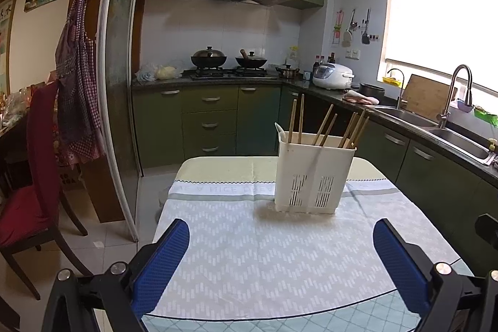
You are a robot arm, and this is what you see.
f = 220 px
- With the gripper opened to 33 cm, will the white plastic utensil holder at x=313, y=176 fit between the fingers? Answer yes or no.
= yes
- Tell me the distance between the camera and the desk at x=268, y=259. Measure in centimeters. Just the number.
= 34.9
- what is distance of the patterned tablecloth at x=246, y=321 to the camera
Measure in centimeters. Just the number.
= 24.1
